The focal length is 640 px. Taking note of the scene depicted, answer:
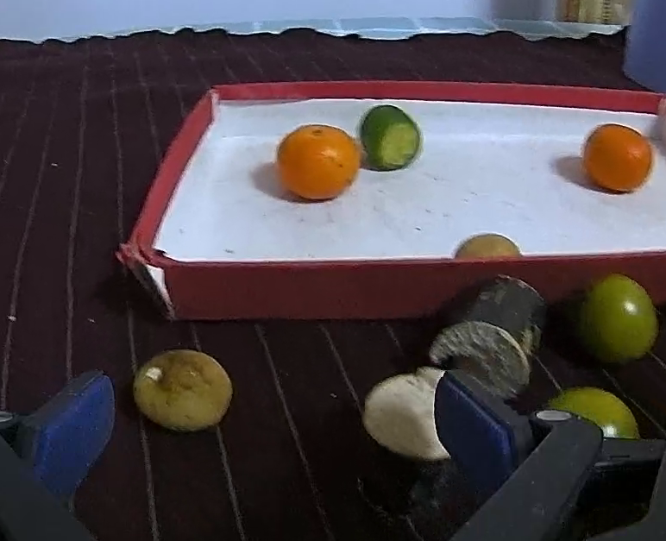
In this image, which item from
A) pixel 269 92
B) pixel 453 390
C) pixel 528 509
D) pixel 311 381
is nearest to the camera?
pixel 528 509

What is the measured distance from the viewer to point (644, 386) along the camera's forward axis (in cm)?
21.8

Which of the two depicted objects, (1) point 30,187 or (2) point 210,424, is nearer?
(2) point 210,424

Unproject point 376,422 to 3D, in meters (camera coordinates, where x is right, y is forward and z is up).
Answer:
(0.012, 0.173, -0.041)

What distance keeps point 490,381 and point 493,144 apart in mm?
213

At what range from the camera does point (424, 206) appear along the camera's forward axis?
0.32 meters

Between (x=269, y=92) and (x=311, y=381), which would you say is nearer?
(x=311, y=381)

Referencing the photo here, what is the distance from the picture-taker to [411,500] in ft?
0.56

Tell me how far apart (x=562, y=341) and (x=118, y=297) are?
0.18 metres

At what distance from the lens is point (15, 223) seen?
307mm

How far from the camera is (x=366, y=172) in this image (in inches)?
13.86

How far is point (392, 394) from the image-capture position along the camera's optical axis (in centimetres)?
18.1

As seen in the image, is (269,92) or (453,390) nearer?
(453,390)

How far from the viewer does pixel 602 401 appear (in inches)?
7.01

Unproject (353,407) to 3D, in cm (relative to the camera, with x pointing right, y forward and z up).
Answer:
(0.7, 21.4, -4.6)

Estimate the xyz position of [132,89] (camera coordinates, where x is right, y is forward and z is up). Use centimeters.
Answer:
(-15.6, 47.3, 14.1)

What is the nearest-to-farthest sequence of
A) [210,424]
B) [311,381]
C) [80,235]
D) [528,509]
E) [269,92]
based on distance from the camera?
[528,509]
[210,424]
[311,381]
[80,235]
[269,92]

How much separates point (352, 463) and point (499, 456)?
0.324ft

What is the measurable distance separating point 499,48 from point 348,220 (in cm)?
34.9

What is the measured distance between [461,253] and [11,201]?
0.24 metres

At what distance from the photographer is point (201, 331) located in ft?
0.80

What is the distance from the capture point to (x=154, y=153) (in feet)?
1.24

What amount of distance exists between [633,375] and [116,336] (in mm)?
199
